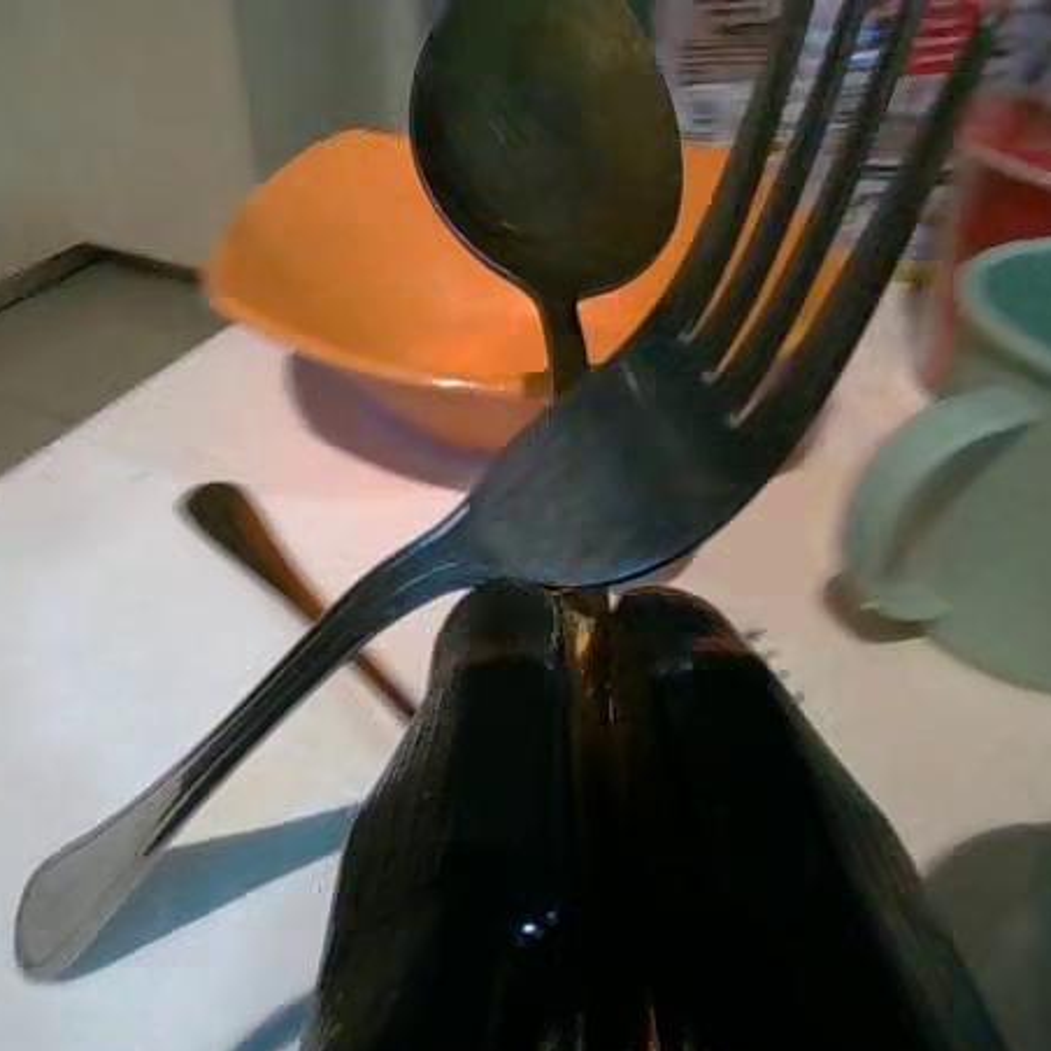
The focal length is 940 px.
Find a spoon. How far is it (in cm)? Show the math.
Location: (547, 140)
Edges: (452, 231), (668, 90)
Size in the image = √((668 − 452)² + (231 − 90)²) = 258 px
Actual size ≈ 3.7 cm
Distance = focal length × actual size / size in the image = 940 × 3.7 / 258 = 13.5 cm
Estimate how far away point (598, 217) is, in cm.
13.0
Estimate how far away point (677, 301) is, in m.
0.126
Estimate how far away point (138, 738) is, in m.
0.201
